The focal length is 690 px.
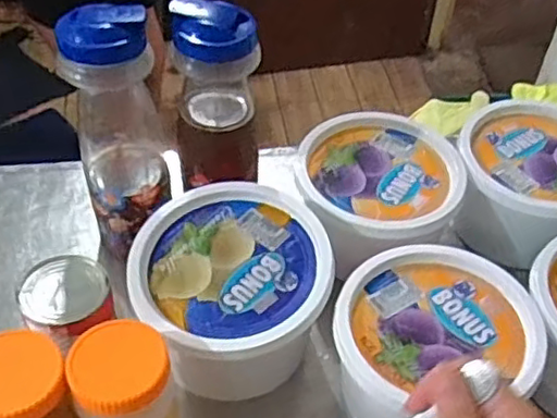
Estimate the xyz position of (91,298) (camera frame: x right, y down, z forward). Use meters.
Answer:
(-0.159, 0.077, 0.596)

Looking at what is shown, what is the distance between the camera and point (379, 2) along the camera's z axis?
2609 mm

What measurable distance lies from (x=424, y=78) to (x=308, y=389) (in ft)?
7.775

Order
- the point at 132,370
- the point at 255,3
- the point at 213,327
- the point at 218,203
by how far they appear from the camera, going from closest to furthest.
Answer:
1. the point at 132,370
2. the point at 213,327
3. the point at 218,203
4. the point at 255,3

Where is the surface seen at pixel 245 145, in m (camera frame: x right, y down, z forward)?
(-0.032, -0.062, 0.689)

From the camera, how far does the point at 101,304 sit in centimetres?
59.9

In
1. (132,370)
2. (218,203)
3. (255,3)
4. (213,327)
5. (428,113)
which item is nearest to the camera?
(132,370)

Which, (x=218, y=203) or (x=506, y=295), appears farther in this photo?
(x=218, y=203)

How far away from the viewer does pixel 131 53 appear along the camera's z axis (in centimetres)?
60.2

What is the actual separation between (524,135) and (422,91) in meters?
2.124

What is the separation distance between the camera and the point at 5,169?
2.800ft

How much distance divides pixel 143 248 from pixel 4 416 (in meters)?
0.186

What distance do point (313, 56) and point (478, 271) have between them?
215.0cm

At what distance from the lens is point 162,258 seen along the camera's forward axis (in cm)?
60.7

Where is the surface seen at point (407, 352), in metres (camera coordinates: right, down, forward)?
(0.105, 0.117, 0.551)

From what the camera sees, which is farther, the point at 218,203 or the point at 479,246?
the point at 479,246

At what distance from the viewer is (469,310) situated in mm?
587

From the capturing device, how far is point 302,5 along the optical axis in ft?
8.208

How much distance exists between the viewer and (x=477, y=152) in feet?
2.428

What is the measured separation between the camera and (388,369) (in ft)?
1.762

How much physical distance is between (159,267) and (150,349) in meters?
0.106

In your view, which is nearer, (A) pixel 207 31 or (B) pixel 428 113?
(A) pixel 207 31

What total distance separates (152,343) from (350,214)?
24.0cm
